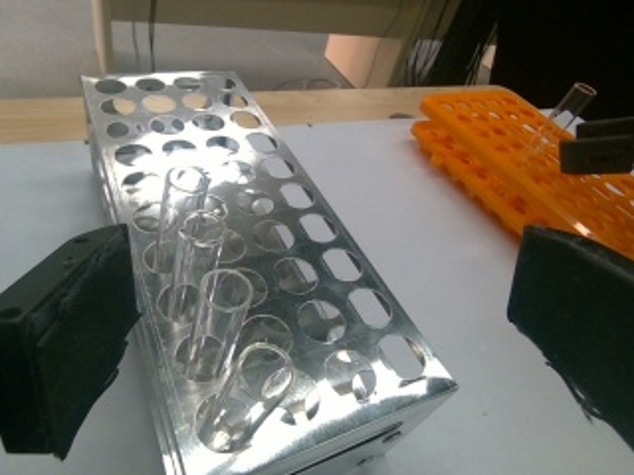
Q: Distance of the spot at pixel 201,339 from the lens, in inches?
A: 5.8 in
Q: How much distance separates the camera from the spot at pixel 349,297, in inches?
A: 7.2 in
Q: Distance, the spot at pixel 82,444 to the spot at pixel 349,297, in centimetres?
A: 13.2 cm
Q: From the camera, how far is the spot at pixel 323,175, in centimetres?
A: 36.4 cm
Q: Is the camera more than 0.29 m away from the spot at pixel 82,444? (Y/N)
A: N
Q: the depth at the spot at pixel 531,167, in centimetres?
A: 35.7 cm
